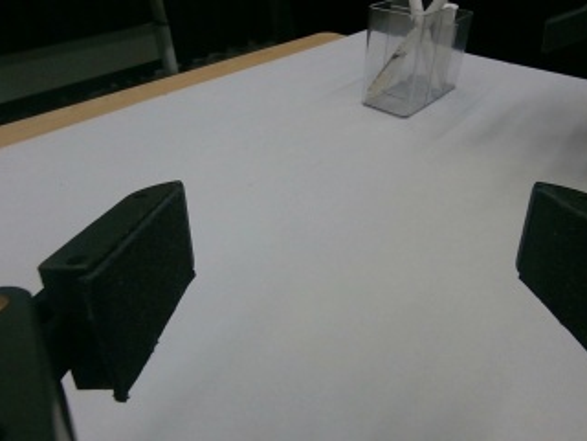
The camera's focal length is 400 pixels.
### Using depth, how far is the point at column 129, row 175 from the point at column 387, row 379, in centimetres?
Around 26.8 centimetres, point to point.

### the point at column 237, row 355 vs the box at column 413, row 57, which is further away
Looks like the box at column 413, row 57.

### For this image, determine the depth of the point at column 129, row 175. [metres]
0.349 metres, roughly.

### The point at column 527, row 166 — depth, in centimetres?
It's roughly 34.2 centimetres from the lens.

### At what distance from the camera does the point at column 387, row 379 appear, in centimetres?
Looks like 19.5 centimetres.

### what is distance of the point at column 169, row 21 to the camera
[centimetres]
Looks like 190.1 centimetres.

